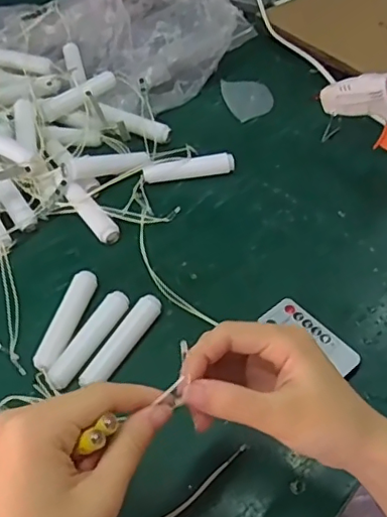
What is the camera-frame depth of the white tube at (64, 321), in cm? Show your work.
Edge pixels: (90, 271), (41, 370)
Actual size across the line of sight ≈ 8.8 cm
Apparent size = √((90 − 41)² + (370 − 271)²) = 110 px
Focal length ≈ 570 px
Depth = focal length × actual size ÷ apparent size = 570 × 8.8 ÷ 110 = 45.6 cm
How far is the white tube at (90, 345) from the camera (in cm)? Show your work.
Edge pixels: (124, 294), (51, 387)
Actual size across the line of sight ≈ 9.1 cm
Apparent size = √((124 − 51)² + (387 − 294)²) = 118 px
Depth = focal length × actual size ÷ apparent size = 570 × 9.1 ÷ 118 = 44.0 cm
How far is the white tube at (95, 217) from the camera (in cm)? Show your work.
Edge pixels: (68, 183), (115, 242)
Actual size across the line of sight ≈ 6.9 cm
Apparent size = √((115 − 68)² + (242 − 183)²) = 75 px
Depth = focal length × actual size ÷ apparent size = 570 × 6.9 ÷ 75 = 52.4 cm
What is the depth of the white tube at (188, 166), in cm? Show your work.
Edge pixels: (142, 174), (234, 162)
Actual size across the line of sight ≈ 9.3 cm
Apparent size = √((234 − 142)² + (174 − 162)²) = 93 px
Depth = focal length × actual size ÷ apparent size = 570 × 9.3 ÷ 93 = 57.0 cm
